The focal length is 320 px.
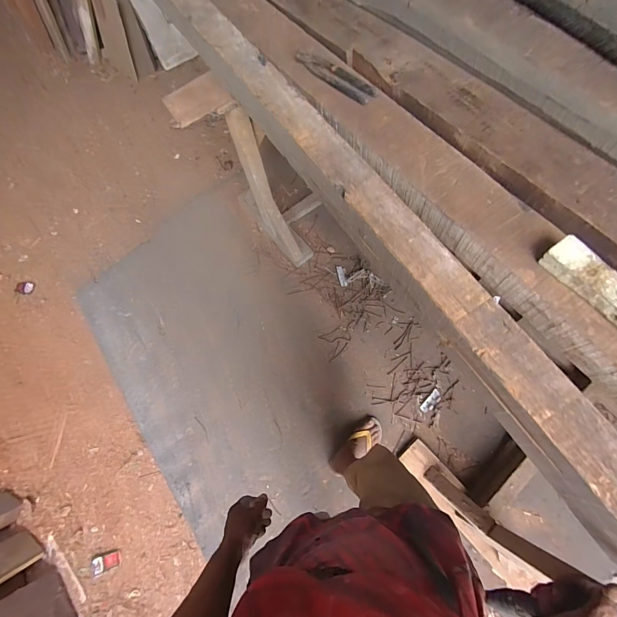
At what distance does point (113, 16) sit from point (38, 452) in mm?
2104

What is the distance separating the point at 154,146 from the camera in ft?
5.702

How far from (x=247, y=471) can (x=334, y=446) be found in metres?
0.346

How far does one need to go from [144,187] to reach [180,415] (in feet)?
3.841

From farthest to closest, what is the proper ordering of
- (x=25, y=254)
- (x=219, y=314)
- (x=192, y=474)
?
1. (x=25, y=254)
2. (x=219, y=314)
3. (x=192, y=474)

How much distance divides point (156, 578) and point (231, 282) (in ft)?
3.723

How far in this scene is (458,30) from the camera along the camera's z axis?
582 millimetres

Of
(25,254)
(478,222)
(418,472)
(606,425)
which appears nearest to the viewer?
(606,425)

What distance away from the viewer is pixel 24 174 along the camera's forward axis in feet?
5.782

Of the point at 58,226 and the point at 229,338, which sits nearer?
the point at 229,338

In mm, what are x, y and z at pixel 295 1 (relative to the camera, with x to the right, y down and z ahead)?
(-32, -733, 774)

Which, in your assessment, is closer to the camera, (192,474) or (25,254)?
(192,474)

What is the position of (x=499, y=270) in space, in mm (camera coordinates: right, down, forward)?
(306, -60, 521)

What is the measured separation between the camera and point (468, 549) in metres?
1.096

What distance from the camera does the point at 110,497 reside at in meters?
1.237

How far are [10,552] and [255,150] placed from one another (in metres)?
1.569

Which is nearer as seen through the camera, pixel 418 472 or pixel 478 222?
pixel 478 222

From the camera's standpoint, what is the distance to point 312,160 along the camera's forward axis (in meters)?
0.579

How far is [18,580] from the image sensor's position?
106.3cm

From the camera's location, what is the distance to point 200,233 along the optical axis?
1583 millimetres

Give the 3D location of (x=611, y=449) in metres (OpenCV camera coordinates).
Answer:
(0.354, 0.165, 0.379)

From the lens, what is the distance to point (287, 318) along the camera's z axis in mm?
1393

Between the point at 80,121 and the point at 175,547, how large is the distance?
2.171 m
